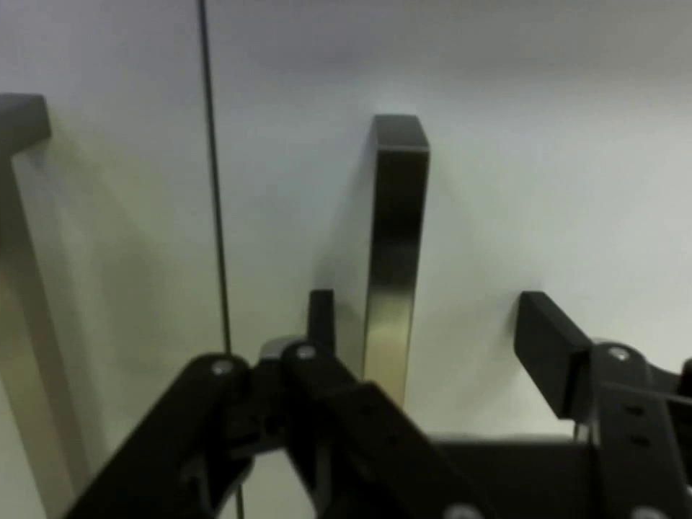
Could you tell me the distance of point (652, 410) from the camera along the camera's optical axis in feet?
0.318

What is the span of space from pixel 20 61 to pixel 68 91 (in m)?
0.013

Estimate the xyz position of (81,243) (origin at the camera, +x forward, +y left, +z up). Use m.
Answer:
(0.163, 0.083, 0.005)

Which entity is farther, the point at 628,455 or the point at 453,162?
the point at 453,162

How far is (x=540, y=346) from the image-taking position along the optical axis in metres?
0.149

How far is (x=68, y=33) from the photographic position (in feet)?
0.440

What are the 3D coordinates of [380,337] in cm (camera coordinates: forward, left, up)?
(14.4, -0.9, -2.1)

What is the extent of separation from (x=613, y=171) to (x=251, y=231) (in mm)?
105

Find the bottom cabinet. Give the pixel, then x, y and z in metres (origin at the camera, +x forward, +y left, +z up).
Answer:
(582, 187), at (0.153, -0.067, 0.020)

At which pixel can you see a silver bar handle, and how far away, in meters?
[394, 238], 0.130 meters

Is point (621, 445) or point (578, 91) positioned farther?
point (578, 91)

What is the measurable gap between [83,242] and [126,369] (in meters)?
0.052

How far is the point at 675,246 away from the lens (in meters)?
0.161

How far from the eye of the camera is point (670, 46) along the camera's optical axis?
135 mm

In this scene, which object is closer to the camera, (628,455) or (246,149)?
(628,455)

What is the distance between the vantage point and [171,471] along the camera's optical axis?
0.279 ft

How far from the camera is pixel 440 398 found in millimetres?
189

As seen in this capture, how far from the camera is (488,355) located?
0.181 metres

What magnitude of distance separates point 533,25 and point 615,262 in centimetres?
7.6
